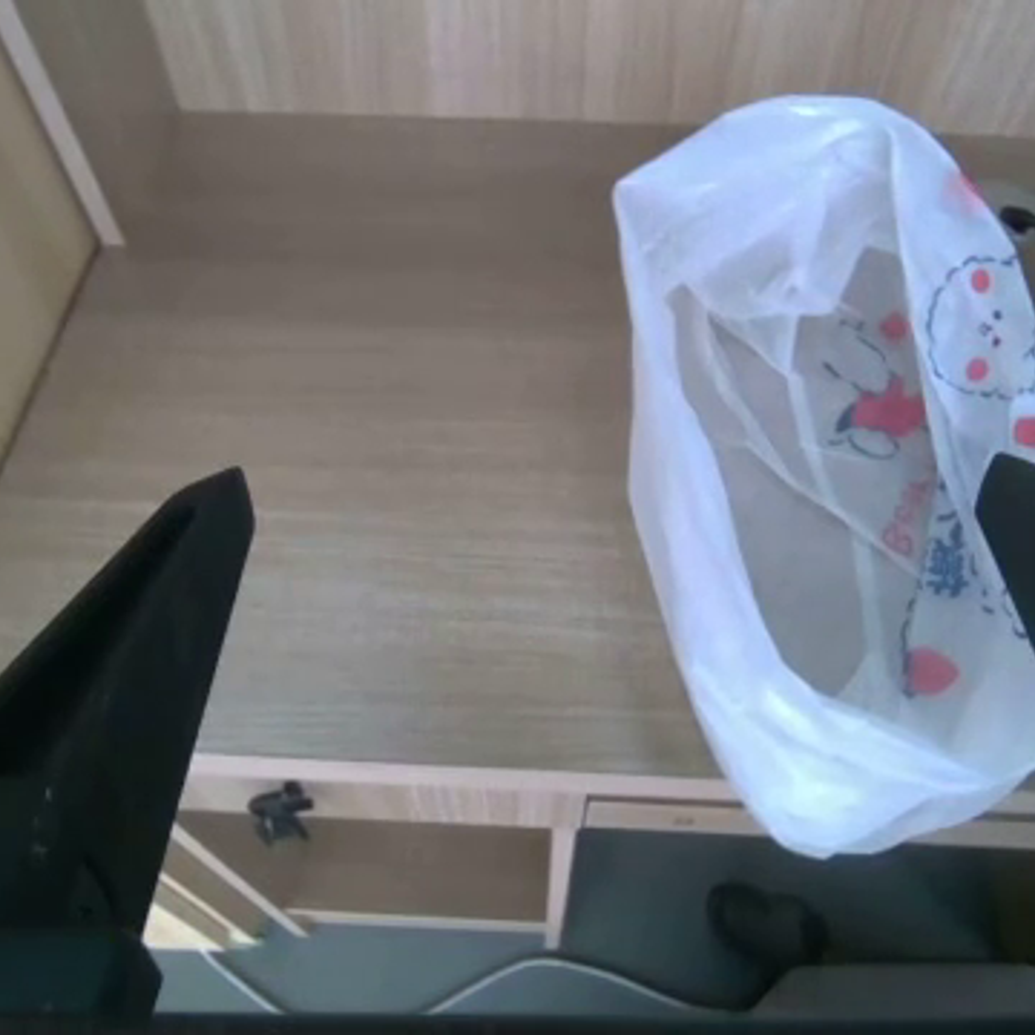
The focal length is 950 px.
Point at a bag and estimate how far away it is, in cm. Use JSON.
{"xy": [840, 357], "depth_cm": 52.0}
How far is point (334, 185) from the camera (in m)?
0.605
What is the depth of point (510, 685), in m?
0.420
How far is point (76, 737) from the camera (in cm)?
8.3
